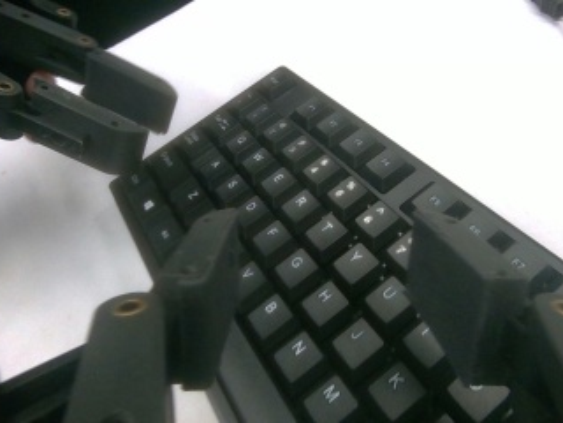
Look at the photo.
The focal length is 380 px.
depth to the surface at (27, 200) = 10 inches.
the surface at (71, 298) distance from lens = 8 inches.
the surface at (310, 321) depth estimate = 6 inches.
